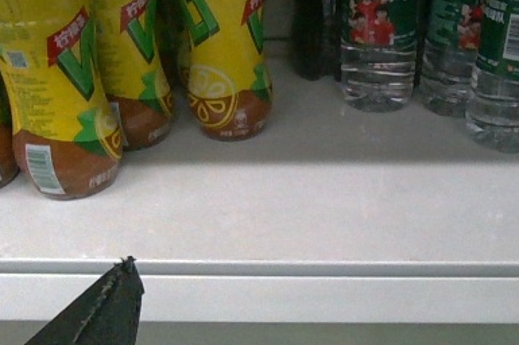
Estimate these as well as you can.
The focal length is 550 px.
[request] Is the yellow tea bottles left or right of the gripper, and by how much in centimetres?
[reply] 15.7 cm to the left
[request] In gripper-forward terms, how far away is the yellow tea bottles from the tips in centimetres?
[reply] 22.4 cm
